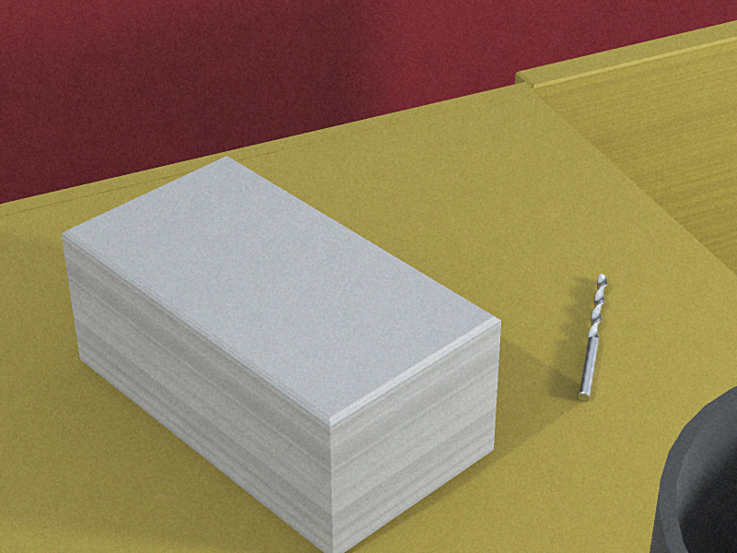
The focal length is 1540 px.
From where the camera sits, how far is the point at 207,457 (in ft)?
1.40

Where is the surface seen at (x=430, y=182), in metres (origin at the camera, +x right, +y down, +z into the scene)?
(0.022, -0.033, 0.544)

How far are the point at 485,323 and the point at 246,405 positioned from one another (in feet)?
0.21

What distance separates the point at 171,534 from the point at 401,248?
145 mm

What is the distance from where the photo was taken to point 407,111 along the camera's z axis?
0.58m

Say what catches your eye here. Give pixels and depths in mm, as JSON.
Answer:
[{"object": "block", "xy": [286, 348], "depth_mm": 391}]

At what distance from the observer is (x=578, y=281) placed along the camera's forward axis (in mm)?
496

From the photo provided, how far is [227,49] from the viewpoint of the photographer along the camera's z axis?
1083 millimetres

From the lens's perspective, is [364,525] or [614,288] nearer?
[364,525]

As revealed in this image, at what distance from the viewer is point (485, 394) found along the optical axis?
41.4 cm

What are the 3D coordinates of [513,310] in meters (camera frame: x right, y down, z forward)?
(0.046, 0.011, 0.484)

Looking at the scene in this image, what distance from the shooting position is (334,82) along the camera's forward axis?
114.3cm

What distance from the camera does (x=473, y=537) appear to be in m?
0.40

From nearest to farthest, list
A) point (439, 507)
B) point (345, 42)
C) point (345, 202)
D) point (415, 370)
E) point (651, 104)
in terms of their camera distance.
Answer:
point (415, 370) < point (439, 507) < point (345, 202) < point (651, 104) < point (345, 42)

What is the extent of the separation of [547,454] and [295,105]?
28.98 inches

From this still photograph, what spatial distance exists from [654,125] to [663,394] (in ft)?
0.70

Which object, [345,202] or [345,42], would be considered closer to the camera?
[345,202]

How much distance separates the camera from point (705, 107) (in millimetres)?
647
